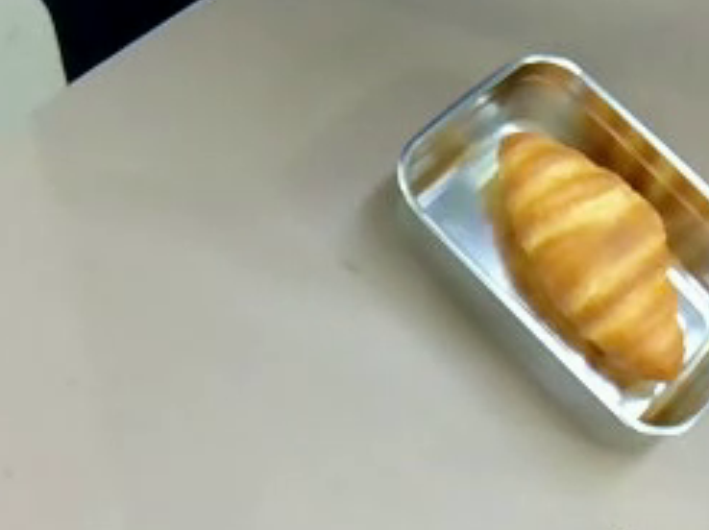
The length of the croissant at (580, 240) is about 116 mm.
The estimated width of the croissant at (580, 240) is 80 mm.
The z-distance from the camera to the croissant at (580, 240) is 493 mm.
